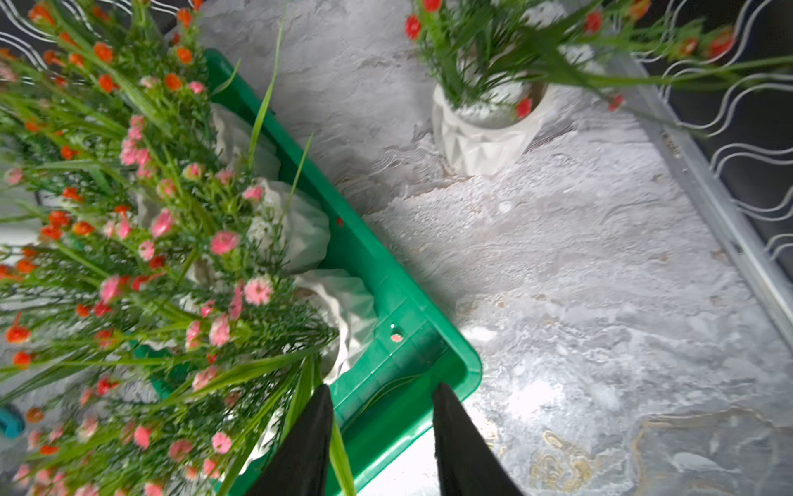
* **EE-frame vertical error the potted gypsophila near (497, 50) (cm; count down as positive):** -11.2
* **side offset from the jaws to the green storage box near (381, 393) (cm; positive means right):** -0.6
* **the pink plant near (257, 288) side-to-side offset from the fingertips (cm; use signs: + is right):** -5.2
* **the potted gypsophila near (497, 50) left or right of hand:** right
* **the potted gypsophila near (497, 50) forward distance from tips along the gripper's axis (cm):** 14.6
